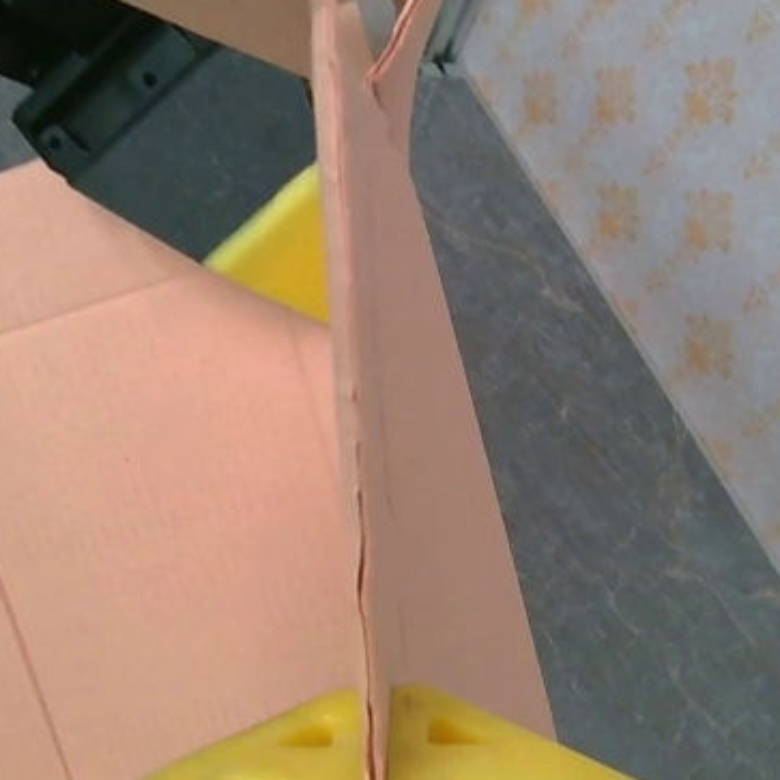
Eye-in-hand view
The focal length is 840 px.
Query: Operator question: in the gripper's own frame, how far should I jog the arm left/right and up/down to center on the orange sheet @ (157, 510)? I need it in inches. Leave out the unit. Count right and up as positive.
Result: -2.1, -1.3
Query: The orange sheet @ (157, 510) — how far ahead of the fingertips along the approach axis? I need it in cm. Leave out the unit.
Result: 9.7
